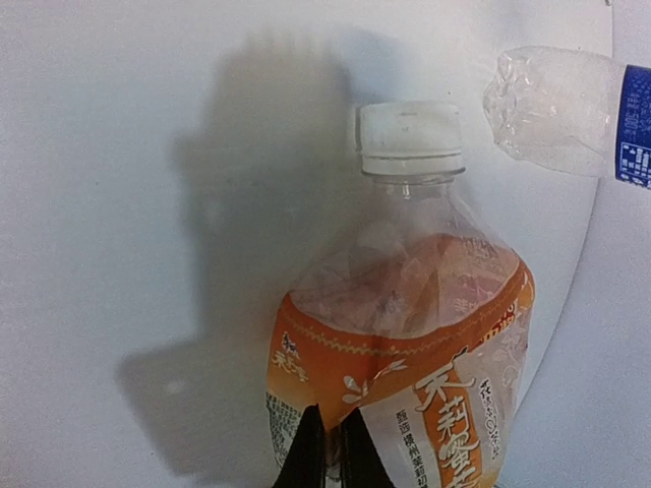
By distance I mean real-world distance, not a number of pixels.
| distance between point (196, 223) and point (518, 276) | 10.5 cm. |
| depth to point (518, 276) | 10.9 cm. |
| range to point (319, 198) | 10.7 cm. |
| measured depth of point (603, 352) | 39.6 cm. |
